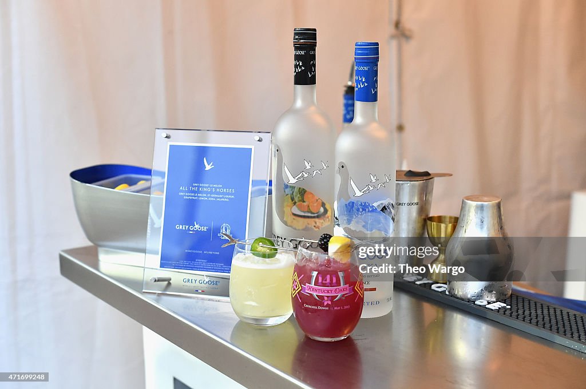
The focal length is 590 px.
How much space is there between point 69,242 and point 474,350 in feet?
3.72

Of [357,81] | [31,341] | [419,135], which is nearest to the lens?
[357,81]

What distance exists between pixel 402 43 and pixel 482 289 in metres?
1.39

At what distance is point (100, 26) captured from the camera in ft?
4.95

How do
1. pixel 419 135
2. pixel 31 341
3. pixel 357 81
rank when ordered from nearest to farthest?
pixel 357 81 < pixel 31 341 < pixel 419 135

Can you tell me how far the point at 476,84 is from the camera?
7.28ft

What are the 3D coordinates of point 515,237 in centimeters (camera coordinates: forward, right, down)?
(226, 86, 17)

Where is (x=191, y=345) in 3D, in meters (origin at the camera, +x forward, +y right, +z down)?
(0.83, -0.14, 0.21)

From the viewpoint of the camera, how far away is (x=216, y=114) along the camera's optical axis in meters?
1.71

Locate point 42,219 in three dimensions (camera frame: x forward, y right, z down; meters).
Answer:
(1.50, -0.64, 0.06)

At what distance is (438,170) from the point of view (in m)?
2.22

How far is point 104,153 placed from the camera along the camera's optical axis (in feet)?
5.08

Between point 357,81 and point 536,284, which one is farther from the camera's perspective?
point 536,284

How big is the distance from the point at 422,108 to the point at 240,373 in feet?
5.25

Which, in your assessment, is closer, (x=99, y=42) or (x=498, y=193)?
(x=99, y=42)

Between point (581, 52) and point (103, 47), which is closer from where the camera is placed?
point (103, 47)

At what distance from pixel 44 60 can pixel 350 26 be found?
0.95 metres

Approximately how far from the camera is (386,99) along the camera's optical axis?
2.13 m

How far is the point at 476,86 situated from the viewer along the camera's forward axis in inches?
87.3

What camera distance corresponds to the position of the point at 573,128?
92.7 inches

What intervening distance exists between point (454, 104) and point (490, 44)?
27 cm

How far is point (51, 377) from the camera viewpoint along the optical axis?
1548 mm

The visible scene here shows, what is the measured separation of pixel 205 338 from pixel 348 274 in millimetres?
218
